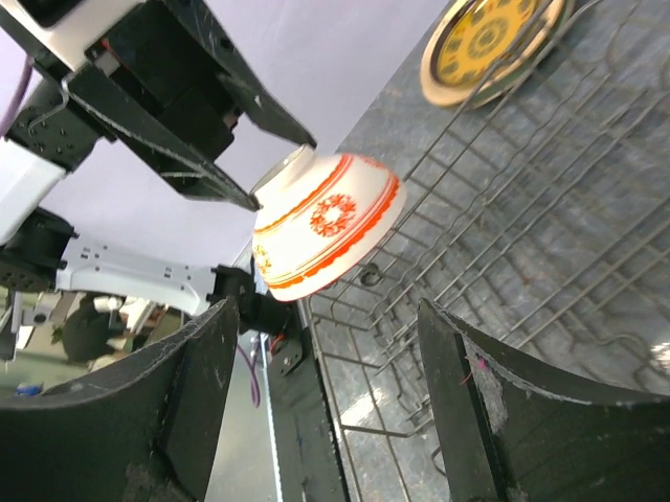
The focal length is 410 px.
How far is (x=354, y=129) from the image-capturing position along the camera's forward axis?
2.485ft

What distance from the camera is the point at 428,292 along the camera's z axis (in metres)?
0.466

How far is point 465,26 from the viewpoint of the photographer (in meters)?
0.548

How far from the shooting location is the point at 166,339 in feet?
0.344

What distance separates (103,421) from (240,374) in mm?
734

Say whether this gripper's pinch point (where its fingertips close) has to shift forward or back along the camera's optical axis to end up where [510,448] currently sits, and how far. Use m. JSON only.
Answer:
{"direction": "back", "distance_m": 0.076}

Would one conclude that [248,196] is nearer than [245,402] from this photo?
Yes

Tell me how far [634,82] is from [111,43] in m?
0.420

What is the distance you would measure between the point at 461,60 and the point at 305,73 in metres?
0.314

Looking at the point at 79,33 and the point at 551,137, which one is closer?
the point at 79,33

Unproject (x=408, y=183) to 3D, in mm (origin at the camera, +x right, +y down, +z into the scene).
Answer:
(105, -95, 569)

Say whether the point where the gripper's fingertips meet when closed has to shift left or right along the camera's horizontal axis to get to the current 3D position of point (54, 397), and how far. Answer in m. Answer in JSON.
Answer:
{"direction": "left", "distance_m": 0.043}

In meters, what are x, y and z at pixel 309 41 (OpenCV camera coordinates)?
(-0.042, -0.369, 0.711)

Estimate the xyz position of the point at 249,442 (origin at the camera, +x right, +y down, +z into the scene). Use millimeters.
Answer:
(-134, 306, 653)

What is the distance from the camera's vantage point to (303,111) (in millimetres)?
790

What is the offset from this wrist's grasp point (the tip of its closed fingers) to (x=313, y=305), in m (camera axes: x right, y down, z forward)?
(-0.029, 0.065, 0.501)

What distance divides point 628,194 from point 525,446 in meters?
0.348

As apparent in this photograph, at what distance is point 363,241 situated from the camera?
223mm

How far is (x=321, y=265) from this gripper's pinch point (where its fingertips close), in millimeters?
77

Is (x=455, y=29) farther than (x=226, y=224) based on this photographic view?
No

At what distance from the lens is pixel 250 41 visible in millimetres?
690

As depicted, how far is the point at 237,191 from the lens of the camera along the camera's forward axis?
0.246m

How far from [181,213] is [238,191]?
69.0 cm

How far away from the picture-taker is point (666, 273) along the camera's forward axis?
29.3 cm

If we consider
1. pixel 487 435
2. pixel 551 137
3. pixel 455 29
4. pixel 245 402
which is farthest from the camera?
pixel 245 402

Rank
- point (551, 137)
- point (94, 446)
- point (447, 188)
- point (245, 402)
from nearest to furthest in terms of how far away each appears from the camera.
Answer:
point (94, 446) → point (551, 137) → point (447, 188) → point (245, 402)

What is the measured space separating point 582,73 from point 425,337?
40.8cm
